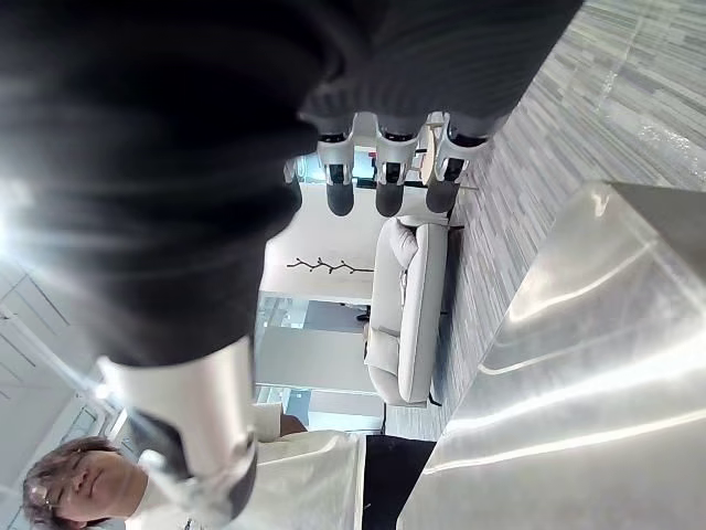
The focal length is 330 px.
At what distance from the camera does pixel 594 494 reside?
0.447 feet

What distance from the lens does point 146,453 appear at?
84 millimetres

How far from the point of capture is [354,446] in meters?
0.86

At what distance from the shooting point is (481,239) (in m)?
1.86

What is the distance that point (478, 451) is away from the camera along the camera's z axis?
24.5 centimetres

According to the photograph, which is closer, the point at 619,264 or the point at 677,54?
the point at 619,264

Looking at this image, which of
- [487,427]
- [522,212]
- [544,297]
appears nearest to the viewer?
[544,297]

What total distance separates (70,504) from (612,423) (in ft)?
3.27

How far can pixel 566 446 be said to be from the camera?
153mm

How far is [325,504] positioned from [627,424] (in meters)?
0.82

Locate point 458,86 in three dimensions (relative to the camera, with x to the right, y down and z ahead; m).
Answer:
(0.026, -0.044, 0.076)

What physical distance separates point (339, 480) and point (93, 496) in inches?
21.43

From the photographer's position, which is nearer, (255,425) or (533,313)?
(533,313)

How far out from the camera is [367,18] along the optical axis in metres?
0.06

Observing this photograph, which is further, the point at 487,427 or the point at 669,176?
the point at 669,176

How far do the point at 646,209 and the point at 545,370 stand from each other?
3.40 inches

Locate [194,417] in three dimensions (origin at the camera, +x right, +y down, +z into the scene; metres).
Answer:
(-0.035, 0.033, 0.078)

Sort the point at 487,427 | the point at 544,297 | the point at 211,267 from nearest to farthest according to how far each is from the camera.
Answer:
1. the point at 211,267
2. the point at 544,297
3. the point at 487,427

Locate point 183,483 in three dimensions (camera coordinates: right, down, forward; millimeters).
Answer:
(-43, 54, 89)

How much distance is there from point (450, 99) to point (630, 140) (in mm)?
1084

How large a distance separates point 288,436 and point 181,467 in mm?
860

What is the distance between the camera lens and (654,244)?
109 millimetres

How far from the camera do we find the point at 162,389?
7.2 centimetres
